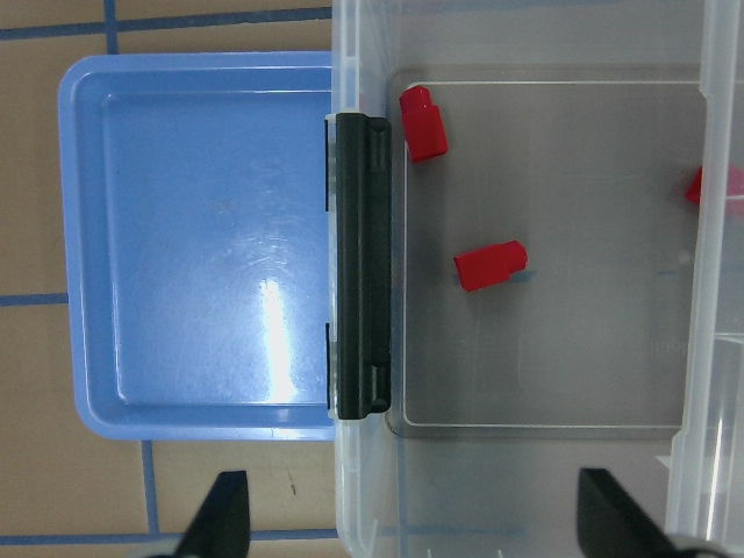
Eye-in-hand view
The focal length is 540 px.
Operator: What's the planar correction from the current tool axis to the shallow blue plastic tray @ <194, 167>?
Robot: Move the gripper 17.4 cm to the left and 12.4 cm up.
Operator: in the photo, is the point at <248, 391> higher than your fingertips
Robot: Yes.
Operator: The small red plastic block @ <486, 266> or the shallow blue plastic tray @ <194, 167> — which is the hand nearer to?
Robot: That would be the small red plastic block.
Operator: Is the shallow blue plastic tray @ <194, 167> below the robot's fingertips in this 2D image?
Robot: No.
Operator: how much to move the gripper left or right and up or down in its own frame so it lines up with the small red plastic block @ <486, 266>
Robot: Aligning the claw with the small red plastic block @ <486, 266> in gripper coordinates takes 8.0 cm to the right and 3.9 cm up.
